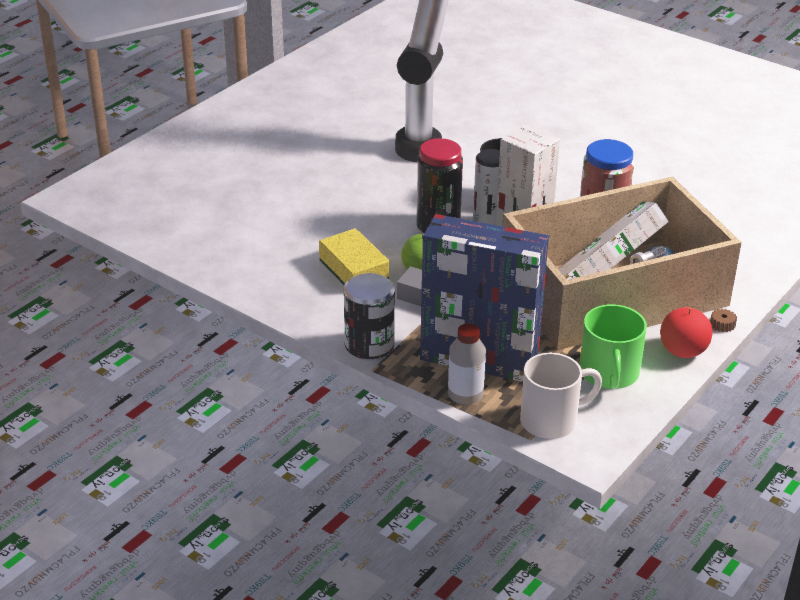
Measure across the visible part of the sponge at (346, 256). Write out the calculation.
Real size ≈ 10.0 cm
Endpoints: (320, 260), (380, 252)
Size in the image = √((380 - 320)² + (260 - 252)²) = 61 px
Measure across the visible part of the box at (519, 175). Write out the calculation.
Real size ≈ 9.0 cm
Endpoints: (499, 174), (556, 177)
Size in the image = √((556 - 499)² + (177 - 174)²) = 57 px
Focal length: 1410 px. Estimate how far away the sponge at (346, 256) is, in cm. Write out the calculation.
Distance from the camera = focal length · real size / size in the image = 1410 · 10.0 / 61 = 231.1 cm
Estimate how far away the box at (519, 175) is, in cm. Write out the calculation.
Distance from the camera = focal length · real size / size in the image = 1410 · 9.0 / 57 = 222.6 cm
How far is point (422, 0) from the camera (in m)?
2.350
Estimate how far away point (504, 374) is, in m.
2.037
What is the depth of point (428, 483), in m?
2.774
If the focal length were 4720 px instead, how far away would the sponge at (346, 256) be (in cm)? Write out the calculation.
Distance from the camera = focal length · real size / size in the image = 4720 · 10.0 / 61 = 773.8 cm
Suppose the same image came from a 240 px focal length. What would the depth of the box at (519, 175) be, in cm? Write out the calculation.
Distance from the camera = focal length · real size / size in the image = 240 · 9.0 / 57 = 37.9 cm
